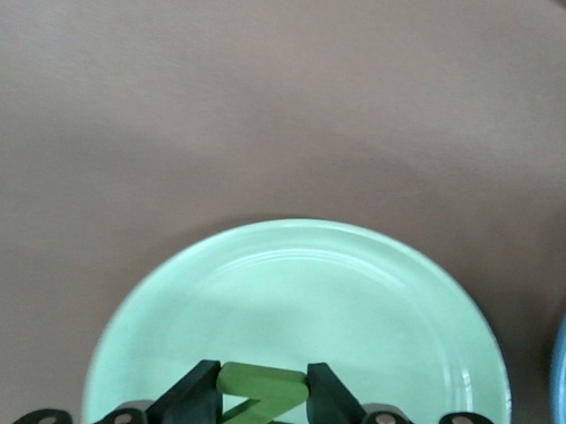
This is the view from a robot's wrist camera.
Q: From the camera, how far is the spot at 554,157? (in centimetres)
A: 21.1cm or so.
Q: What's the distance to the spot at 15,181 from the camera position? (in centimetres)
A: Depth: 21.4cm.
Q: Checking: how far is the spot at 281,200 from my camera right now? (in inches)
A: Approximately 8.4in.
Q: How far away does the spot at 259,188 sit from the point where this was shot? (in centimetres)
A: 21.3cm or so.
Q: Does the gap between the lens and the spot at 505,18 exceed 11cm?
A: Yes.
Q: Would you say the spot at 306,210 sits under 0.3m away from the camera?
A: Yes.
